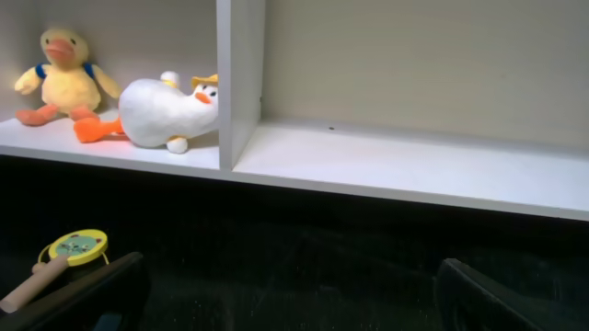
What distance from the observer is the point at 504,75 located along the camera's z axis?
1.449 ft

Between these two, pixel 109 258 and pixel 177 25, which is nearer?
pixel 109 258

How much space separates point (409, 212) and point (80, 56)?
0.480 metres

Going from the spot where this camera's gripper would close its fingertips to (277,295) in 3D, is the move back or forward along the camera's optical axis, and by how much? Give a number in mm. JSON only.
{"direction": "forward", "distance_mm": 182}

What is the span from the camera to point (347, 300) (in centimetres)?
28.0

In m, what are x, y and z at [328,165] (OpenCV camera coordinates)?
(0.038, -0.003, 0.345)

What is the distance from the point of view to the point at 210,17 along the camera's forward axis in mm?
412

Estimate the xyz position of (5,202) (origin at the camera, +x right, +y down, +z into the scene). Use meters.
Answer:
(-0.346, 0.041, 0.358)

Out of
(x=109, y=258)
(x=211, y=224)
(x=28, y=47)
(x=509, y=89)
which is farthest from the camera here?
(x=509, y=89)

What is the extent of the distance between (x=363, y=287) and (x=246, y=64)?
0.857 feet

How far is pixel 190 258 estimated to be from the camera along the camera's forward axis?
30.9 centimetres

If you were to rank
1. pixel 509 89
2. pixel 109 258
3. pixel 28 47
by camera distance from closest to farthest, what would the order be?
1. pixel 109 258
2. pixel 28 47
3. pixel 509 89

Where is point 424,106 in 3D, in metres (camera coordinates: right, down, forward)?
(0.204, -0.098, 0.470)

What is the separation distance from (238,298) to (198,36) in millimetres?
351

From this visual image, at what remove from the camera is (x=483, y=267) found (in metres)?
0.326

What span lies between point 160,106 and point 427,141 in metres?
0.366

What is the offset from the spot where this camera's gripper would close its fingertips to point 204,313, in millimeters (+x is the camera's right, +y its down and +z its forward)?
(-78, 96, 161)

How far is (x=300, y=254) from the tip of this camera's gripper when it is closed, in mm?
238

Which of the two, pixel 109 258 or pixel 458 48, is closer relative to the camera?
pixel 109 258

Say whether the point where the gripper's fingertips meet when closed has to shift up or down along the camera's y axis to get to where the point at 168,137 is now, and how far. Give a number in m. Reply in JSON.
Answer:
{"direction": "up", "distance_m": 0.062}

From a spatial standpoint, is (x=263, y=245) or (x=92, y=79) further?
(x=92, y=79)

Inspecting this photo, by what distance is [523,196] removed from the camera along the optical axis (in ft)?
1.049

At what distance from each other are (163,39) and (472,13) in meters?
0.433

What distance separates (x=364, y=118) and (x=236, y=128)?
250mm

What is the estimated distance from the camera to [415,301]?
11.13 inches

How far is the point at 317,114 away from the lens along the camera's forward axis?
485mm

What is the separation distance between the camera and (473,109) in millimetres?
469
